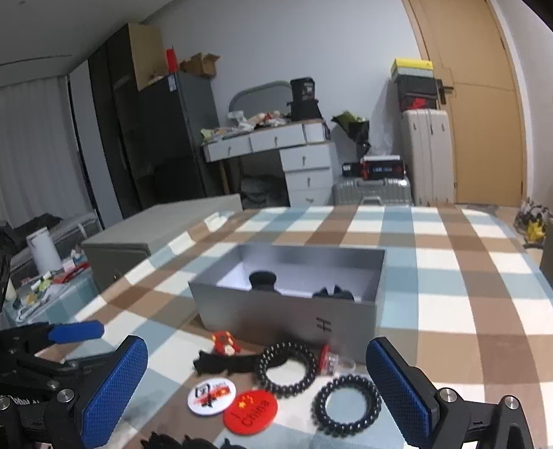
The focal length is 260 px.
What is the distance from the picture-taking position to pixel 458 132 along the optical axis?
5.461 ft

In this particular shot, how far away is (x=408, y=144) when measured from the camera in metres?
1.538

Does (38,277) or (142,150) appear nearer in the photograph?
(38,277)

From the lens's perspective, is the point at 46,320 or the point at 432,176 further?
the point at 432,176

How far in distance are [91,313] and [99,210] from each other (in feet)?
10.232

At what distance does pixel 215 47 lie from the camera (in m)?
2.086

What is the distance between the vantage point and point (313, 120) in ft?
5.542

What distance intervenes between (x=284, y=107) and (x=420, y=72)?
1.133 meters

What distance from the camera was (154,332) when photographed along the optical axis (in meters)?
0.276

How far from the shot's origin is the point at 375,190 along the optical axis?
1417mm

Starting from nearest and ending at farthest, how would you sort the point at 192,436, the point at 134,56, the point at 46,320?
the point at 192,436, the point at 46,320, the point at 134,56

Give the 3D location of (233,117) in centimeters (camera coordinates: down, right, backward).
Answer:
(-85.1, -32.2, -192.5)

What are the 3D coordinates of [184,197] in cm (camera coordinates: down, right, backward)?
(-25.0, -80.0, -220.1)

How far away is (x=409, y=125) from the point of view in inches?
54.63

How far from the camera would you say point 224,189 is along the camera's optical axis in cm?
221.8

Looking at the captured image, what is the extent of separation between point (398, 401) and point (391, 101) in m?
2.204

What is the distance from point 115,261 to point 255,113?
190.3 cm

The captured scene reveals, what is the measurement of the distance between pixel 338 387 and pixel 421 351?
0.276 feet

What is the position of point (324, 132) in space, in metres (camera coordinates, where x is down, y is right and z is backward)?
(-0.652, 0.340, -1.761)

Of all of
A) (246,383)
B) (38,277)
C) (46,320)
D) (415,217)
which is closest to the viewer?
(246,383)

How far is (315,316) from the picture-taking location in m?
0.195

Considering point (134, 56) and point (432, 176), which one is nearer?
point (432, 176)

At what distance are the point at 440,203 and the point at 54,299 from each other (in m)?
1.975
